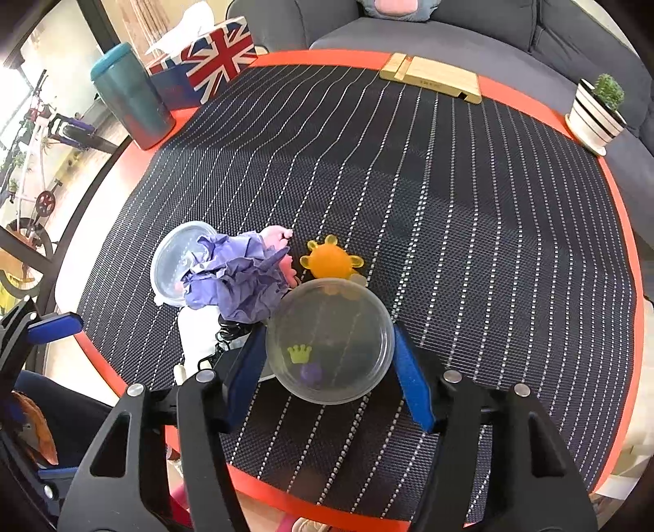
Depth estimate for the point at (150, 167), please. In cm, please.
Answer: roughly 23.0 centimetres
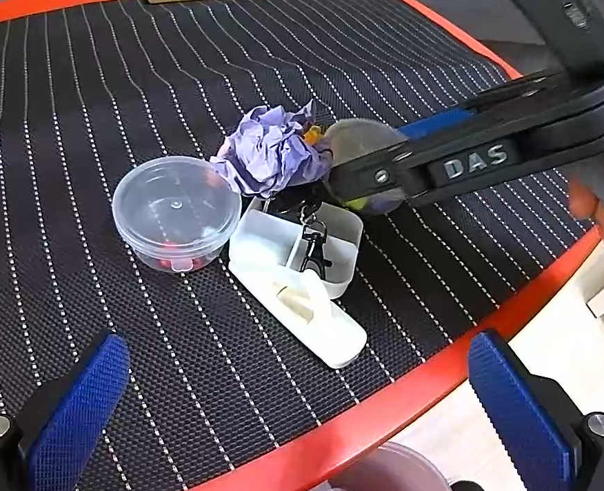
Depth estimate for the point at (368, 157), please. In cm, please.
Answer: roughly 18.7 centimetres
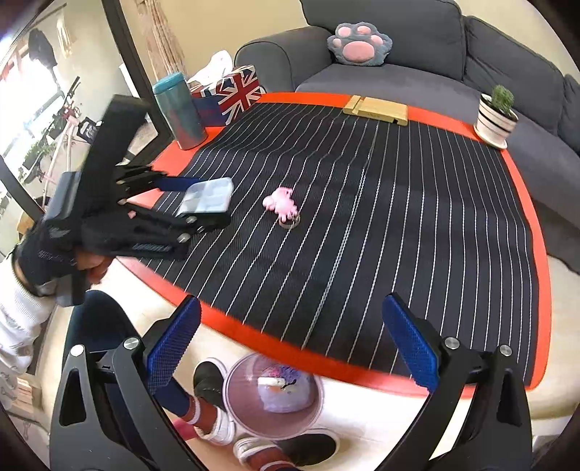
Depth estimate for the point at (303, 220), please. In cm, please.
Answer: roughly 25.3 centimetres
